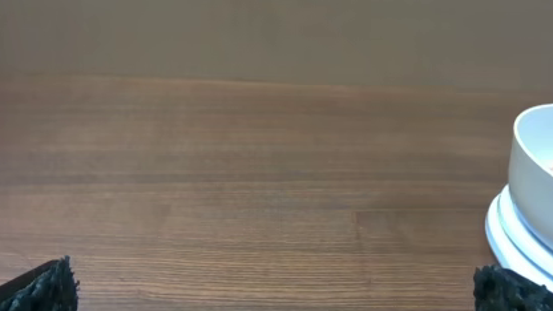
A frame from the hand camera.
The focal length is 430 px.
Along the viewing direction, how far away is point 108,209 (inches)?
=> Its depth is about 14.6 inches.
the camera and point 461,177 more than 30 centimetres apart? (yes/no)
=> yes
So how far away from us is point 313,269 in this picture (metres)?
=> Around 0.326 metres.
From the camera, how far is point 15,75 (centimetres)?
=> Approximately 59.0 centimetres.
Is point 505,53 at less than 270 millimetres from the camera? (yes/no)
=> no
